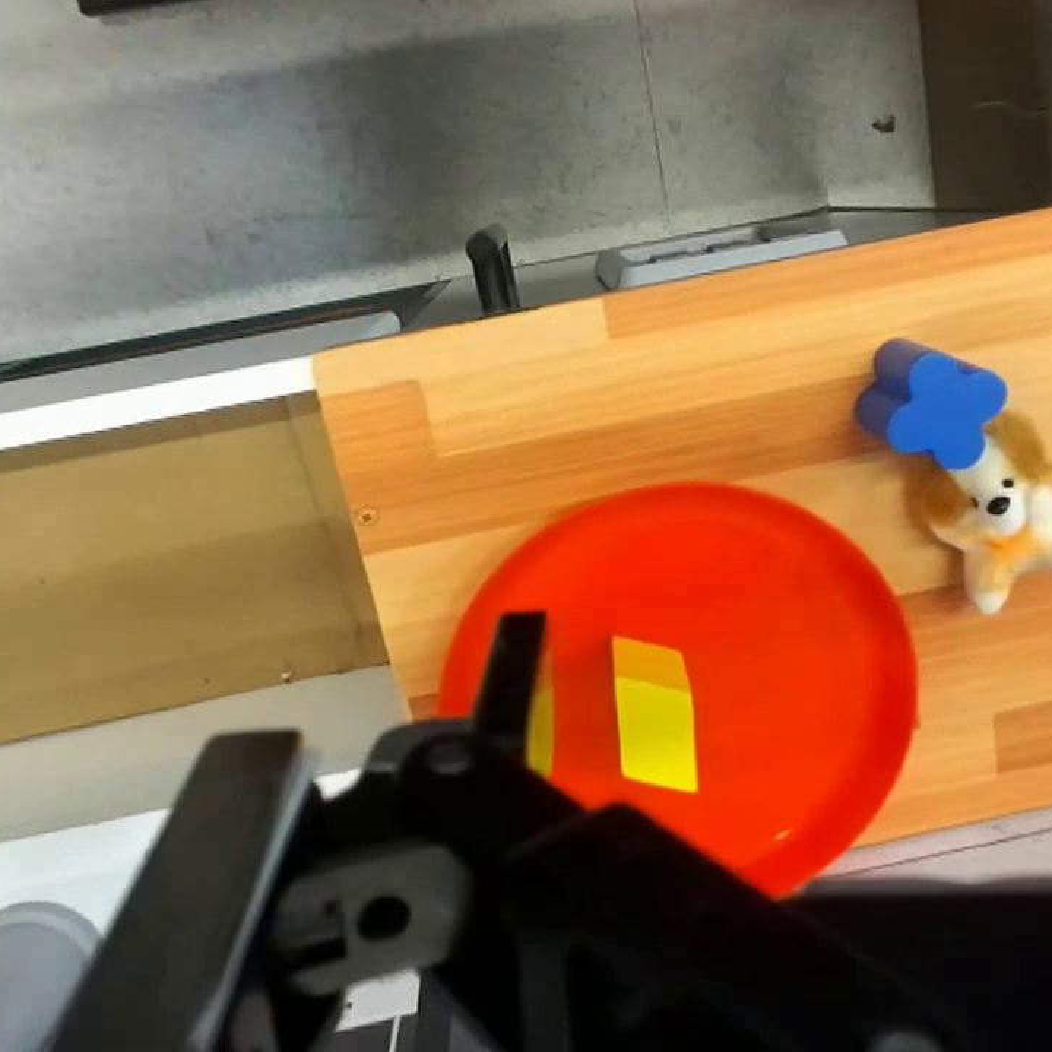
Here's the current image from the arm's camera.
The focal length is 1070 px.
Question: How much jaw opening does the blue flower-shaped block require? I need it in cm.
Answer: Approximately 4.3 cm.

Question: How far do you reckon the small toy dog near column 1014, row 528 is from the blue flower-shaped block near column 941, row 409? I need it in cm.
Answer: Approximately 5.0 cm.

